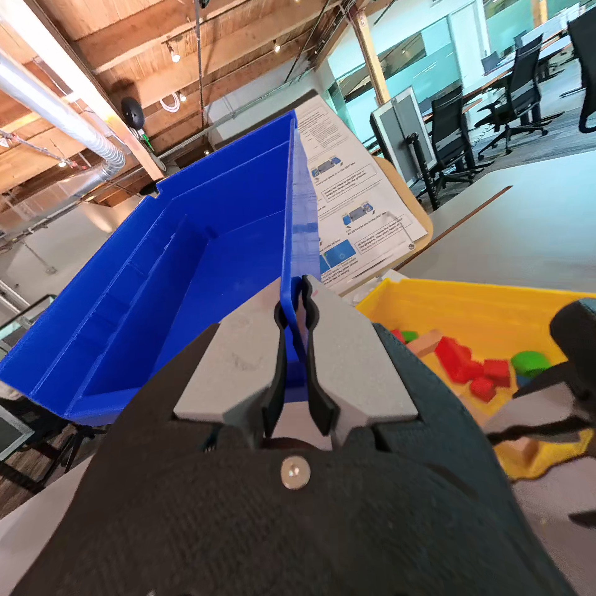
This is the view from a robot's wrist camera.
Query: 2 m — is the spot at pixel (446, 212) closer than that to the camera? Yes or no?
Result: yes
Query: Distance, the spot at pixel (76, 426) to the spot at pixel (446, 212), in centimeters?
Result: The distance is about 329.7 cm.
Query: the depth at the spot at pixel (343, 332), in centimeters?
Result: About 9.0 cm from the camera.
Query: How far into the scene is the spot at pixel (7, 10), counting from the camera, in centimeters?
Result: Close to 161.7 cm.
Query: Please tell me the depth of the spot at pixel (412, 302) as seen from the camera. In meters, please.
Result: 0.424 m from the camera.
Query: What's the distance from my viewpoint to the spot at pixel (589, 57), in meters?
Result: About 1.487 m.
